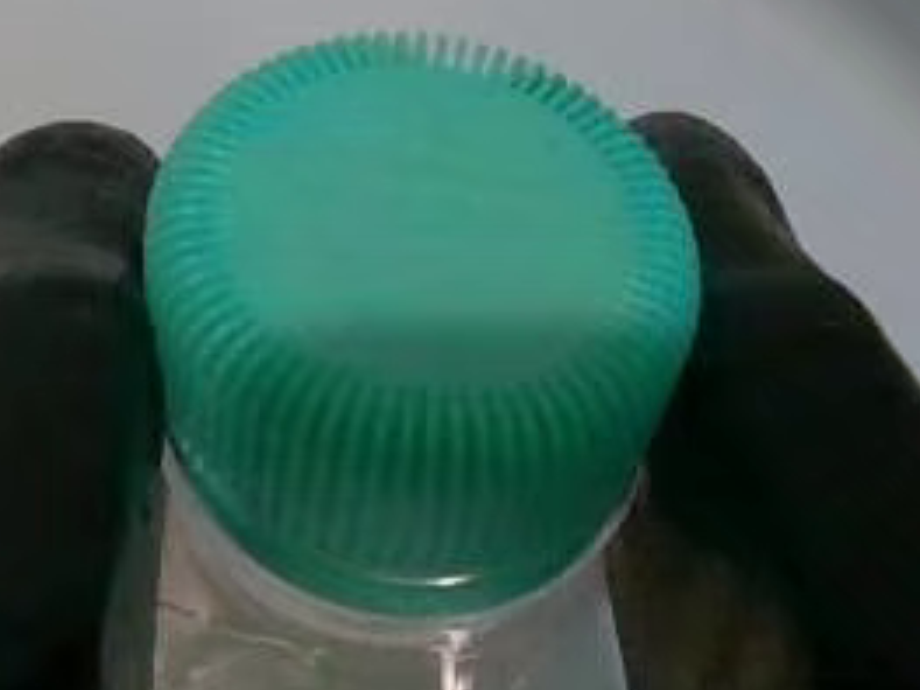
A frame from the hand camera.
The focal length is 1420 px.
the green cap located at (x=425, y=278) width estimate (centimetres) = 2.8
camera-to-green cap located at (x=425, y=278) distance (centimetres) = 7.5
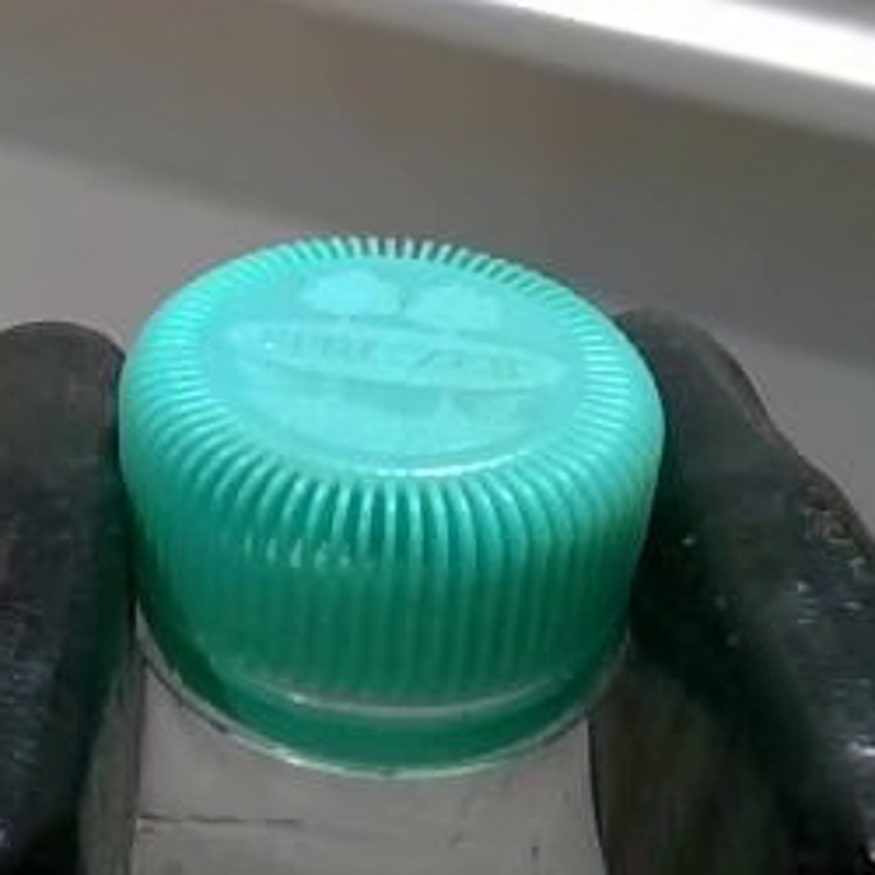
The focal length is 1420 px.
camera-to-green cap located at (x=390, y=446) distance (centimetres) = 7.2
